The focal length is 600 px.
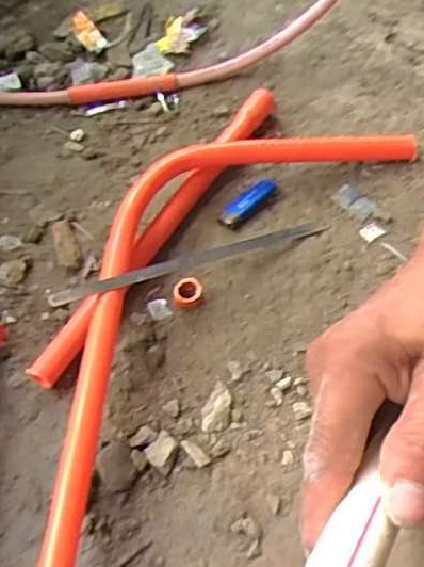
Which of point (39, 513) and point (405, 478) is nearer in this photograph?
point (405, 478)

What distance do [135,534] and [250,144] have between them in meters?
0.409

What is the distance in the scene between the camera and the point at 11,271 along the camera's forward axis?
2.014ft

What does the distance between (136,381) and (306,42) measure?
50.7cm

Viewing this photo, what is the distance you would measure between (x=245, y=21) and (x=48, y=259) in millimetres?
429

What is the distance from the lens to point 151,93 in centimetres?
76.0

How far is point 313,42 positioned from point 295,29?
45mm

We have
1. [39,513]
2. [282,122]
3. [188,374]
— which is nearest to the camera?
[39,513]

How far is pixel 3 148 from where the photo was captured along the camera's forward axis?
2.323ft

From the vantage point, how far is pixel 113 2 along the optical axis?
795 millimetres

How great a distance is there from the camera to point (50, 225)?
653 millimetres

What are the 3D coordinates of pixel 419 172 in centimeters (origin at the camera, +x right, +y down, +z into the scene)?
(24.4, -13.0, 70.6)

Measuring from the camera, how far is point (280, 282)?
62.6 cm

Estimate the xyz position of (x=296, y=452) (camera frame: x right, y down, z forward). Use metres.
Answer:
(0.076, 0.151, 0.525)

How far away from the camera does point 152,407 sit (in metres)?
0.552

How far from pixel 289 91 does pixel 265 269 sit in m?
0.272

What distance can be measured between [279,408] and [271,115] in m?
0.380

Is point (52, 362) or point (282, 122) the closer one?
point (52, 362)

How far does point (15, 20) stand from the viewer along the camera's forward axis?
2.547 ft

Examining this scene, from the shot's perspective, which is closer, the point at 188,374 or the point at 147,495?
the point at 147,495

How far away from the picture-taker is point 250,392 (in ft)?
1.863

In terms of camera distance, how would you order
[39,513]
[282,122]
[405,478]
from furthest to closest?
[282,122]
[39,513]
[405,478]

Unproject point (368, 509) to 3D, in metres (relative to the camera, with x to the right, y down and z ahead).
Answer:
(0.062, 0.089, 0.229)
